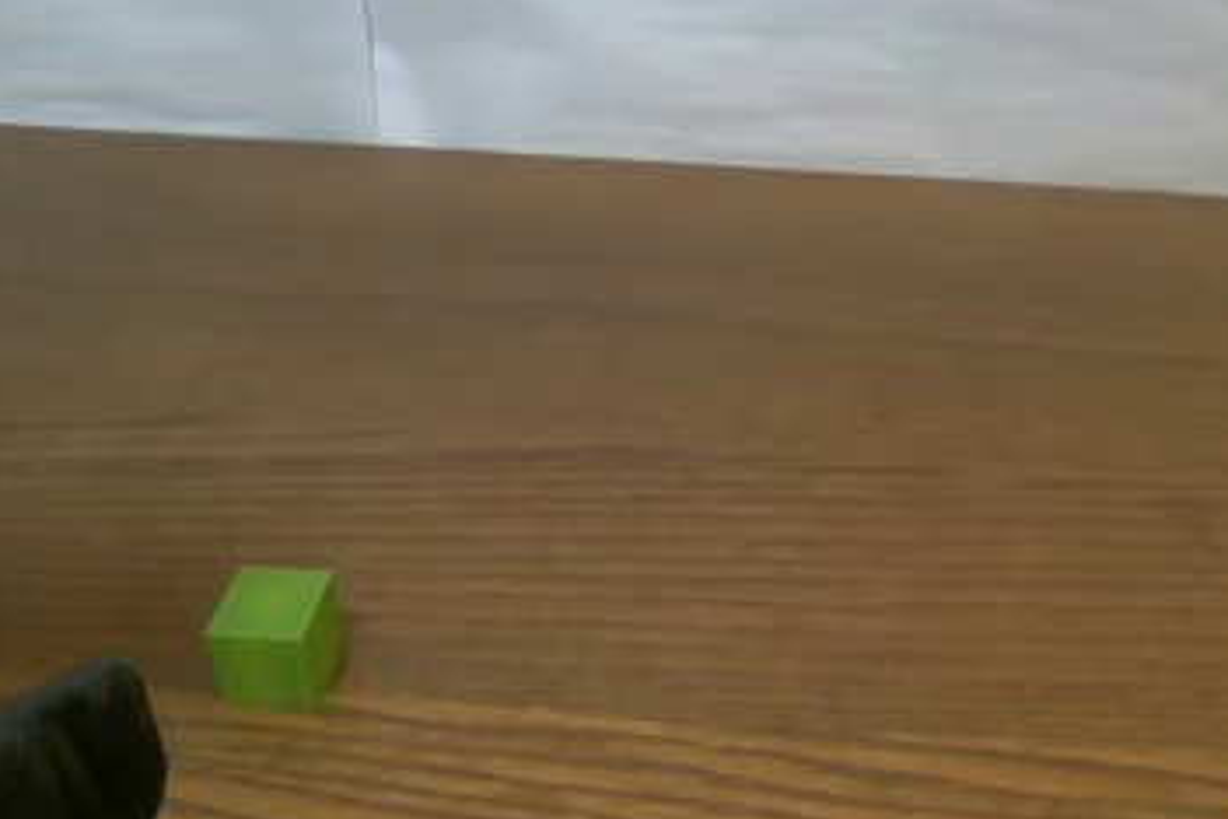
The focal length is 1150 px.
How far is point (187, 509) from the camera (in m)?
0.385
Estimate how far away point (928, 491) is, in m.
0.407
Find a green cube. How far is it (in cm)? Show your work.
Position in the image: (274, 635)
Edge pixels: (276, 568), (276, 708)
Size in the image = 708 - 568 = 140 px
True size ≈ 3.8 cm
Distance from the camera = focal length · true size / size in the image = 1150 · 3.8 / 140 = 31.2 cm
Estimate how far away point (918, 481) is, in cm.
41.3
